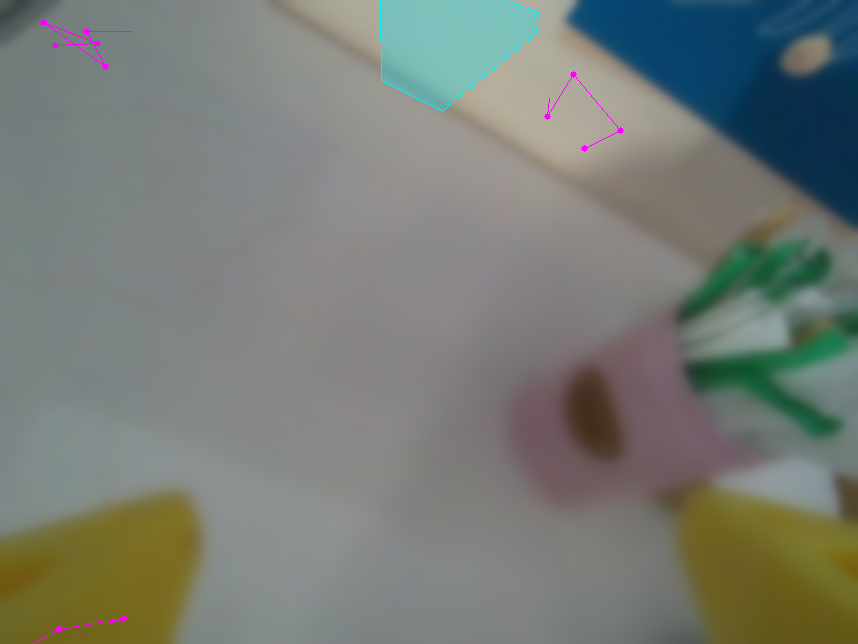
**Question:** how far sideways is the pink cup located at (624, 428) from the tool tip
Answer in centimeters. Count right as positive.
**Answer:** 11.0

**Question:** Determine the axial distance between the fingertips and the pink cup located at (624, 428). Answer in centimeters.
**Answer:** 18.0

